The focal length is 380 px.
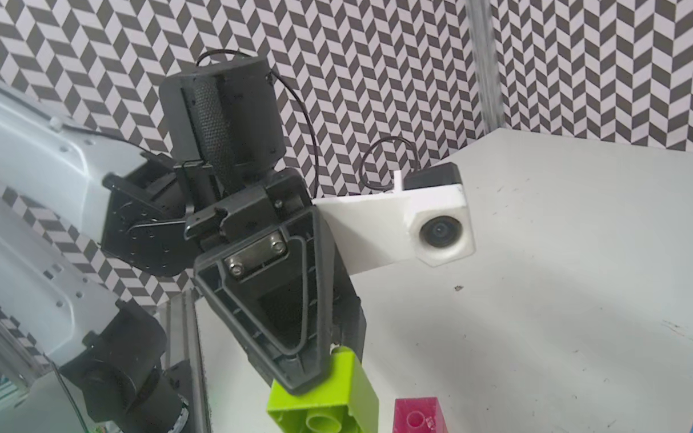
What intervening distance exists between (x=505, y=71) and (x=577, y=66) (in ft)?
0.482

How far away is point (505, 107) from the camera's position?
817 mm

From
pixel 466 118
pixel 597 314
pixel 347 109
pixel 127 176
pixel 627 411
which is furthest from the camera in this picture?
pixel 466 118

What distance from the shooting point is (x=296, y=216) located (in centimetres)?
18.6

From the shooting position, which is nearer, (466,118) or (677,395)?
(677,395)

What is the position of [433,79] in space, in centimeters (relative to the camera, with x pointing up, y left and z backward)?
(24.7, -16.7, -78.5)

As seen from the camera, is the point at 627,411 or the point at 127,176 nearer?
the point at 127,176

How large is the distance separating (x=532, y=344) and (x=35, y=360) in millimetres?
721

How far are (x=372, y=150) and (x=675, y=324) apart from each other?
522 mm

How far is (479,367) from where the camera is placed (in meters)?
0.362

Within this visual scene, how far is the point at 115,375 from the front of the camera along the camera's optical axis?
0.338 metres

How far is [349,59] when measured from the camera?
2.291 ft

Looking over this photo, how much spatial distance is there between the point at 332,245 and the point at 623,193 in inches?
19.12

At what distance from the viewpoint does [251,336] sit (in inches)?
6.04

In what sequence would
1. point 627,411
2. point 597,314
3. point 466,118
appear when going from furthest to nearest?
point 466,118 → point 597,314 → point 627,411

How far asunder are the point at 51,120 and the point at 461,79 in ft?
2.408

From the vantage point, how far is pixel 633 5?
558 mm

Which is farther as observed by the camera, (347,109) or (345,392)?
(347,109)

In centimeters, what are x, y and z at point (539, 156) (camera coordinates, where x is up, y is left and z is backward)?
(9.1, -31.5, -67.3)

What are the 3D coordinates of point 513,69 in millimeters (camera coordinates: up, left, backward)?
(255, -310, -768)

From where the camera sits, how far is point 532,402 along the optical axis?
320 mm

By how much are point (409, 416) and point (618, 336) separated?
21.5 cm

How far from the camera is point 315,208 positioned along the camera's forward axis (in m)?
0.187
